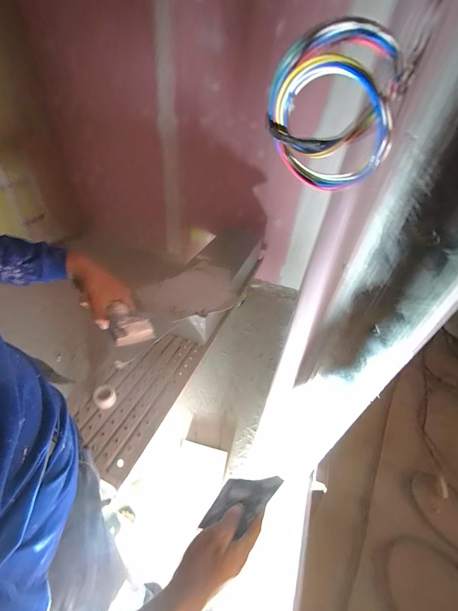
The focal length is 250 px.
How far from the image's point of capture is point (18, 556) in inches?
10.35

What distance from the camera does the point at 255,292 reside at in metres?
2.30

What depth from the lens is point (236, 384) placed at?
153.8 cm

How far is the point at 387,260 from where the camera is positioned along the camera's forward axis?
0.734 ft

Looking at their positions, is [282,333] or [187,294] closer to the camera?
[187,294]

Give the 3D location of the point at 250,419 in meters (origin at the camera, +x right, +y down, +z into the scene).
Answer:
(0.121, 0.633, 1.369)

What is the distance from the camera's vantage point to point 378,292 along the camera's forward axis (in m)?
0.24

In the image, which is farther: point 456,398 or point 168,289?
point 456,398

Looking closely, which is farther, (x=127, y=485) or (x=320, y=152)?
(x=127, y=485)

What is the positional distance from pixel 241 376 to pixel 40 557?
1.33 metres

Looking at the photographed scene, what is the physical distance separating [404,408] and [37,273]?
181.9cm

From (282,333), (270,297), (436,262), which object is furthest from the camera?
(270,297)

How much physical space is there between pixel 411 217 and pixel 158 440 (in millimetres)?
1320

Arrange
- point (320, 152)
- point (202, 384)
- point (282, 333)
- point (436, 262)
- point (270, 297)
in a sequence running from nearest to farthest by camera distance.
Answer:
point (436, 262)
point (320, 152)
point (202, 384)
point (282, 333)
point (270, 297)

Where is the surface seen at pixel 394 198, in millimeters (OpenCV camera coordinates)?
(134, -86, 199)

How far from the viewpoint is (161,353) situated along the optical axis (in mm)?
1218

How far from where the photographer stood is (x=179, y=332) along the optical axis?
4.211ft

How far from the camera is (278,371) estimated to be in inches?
61.53

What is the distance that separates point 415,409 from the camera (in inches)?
56.20

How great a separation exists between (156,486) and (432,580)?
4.243ft

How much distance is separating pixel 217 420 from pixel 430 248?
1361mm

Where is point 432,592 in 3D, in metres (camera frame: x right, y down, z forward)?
(0.885, 1.248, 1.070)

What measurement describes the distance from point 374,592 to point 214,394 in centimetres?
107.9
